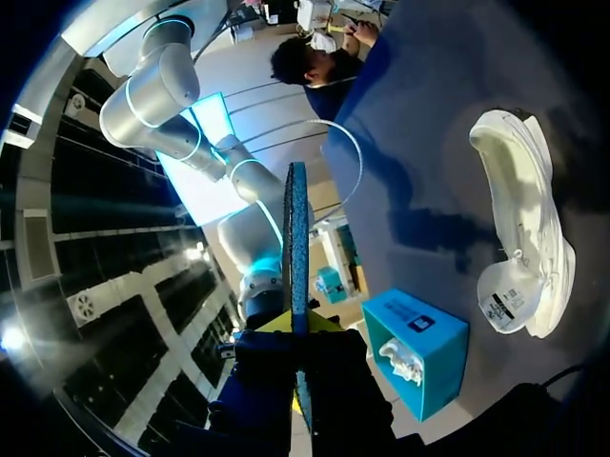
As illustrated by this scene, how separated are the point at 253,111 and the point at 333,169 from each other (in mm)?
1611

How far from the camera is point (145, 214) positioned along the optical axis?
4.272m

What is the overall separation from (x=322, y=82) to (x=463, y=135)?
770mm

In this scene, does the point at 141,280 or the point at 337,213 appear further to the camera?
the point at 141,280

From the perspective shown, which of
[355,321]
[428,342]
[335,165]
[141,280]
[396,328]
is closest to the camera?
[428,342]

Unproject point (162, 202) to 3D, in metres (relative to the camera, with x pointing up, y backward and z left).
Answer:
(0.952, -5.056, 4.312)

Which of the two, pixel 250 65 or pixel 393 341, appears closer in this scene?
pixel 393 341

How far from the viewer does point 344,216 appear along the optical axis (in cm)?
182.3

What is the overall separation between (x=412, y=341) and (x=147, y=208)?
243.35 inches

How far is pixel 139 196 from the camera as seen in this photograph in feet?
13.655

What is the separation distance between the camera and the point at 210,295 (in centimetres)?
610.7

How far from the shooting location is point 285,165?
199.0 centimetres

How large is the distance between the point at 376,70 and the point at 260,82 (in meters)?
2.148

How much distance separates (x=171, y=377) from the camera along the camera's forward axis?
3151 mm

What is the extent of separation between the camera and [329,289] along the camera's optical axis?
1801 mm

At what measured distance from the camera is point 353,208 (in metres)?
0.821

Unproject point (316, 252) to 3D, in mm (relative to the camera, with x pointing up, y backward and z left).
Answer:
(-218, -2250, -154)

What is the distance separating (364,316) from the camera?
0.641m

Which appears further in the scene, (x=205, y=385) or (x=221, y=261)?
(x=205, y=385)

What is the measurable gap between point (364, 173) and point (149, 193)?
6213mm

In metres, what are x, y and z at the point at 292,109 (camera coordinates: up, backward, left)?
(1.395, -1.955, 0.123)

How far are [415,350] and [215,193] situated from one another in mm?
1707

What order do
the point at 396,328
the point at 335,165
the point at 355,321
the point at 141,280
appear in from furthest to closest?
the point at 141,280 > the point at 355,321 > the point at 335,165 > the point at 396,328
